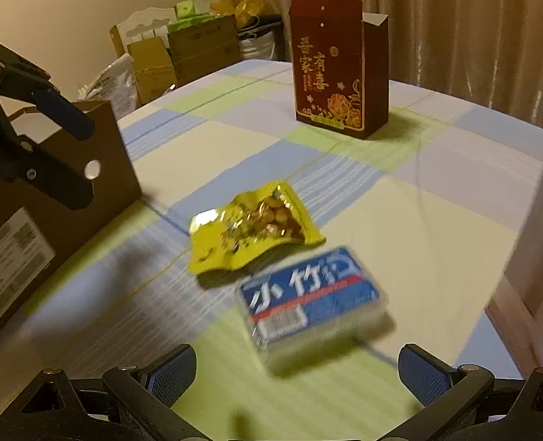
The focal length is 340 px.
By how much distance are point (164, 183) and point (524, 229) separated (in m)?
0.356

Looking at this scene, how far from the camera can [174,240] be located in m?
0.307

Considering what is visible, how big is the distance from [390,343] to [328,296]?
53mm

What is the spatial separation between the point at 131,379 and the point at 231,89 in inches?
23.58

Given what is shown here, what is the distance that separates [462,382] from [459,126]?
0.433m

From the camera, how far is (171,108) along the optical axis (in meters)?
0.583

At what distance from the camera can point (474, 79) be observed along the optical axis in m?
1.150

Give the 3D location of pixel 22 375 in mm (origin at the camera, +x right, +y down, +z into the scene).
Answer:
(-213, 119, 207)

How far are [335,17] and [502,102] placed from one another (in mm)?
1195

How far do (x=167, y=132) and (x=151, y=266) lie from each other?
11.18 inches

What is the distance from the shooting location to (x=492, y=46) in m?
1.001

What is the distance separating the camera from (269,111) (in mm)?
496

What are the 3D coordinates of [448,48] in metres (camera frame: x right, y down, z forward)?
(0.721, -0.754, 1.170)

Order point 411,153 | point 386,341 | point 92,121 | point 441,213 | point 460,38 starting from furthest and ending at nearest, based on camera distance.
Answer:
point 460,38 → point 411,153 → point 441,213 → point 92,121 → point 386,341

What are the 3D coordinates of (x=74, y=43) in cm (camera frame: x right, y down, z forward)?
(-103.0, -96.2, 139.6)

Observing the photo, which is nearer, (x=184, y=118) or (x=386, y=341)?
(x=386, y=341)

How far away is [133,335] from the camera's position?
0.231 m

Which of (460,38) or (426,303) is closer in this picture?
(426,303)

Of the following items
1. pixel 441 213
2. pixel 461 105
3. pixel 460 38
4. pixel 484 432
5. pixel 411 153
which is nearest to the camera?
pixel 484 432

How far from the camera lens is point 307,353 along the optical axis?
0.665 ft

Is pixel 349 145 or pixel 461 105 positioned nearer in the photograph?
pixel 349 145

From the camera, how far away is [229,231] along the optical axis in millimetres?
282

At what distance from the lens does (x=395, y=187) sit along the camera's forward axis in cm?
31.9
